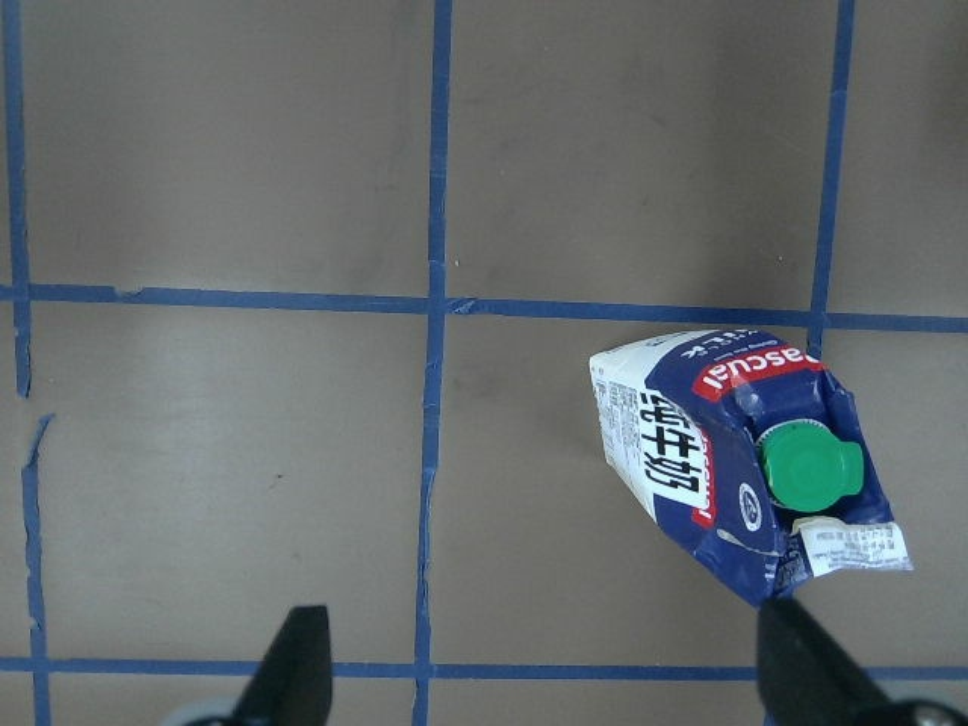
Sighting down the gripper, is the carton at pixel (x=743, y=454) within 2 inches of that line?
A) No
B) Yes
A
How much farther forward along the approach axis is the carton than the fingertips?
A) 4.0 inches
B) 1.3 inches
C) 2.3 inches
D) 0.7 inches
A
